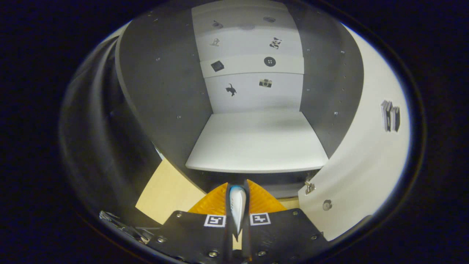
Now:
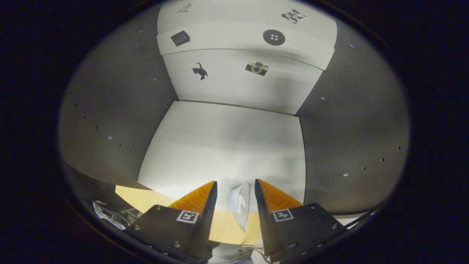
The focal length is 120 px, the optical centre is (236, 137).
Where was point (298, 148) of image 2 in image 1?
[307, 126]
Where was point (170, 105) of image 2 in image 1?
[209, 117]
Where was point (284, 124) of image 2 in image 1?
[293, 116]
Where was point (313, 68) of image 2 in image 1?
[297, 75]
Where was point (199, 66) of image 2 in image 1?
[230, 86]
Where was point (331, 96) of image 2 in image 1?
[311, 86]
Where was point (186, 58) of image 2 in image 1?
[221, 81]
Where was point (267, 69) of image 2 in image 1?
[271, 83]
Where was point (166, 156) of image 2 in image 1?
[215, 141]
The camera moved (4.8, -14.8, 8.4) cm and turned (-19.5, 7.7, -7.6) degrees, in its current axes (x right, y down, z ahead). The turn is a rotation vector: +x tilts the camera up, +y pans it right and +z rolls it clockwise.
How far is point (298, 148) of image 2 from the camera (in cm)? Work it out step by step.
In image 1: (307, 126)
Lens distortion: too large to triangulate
Depth by eye ~ 23.7 cm
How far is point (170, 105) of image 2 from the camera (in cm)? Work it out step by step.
In image 1: (209, 117)
Lens distortion: too large to triangulate
Depth by eye ~ 27.7 cm
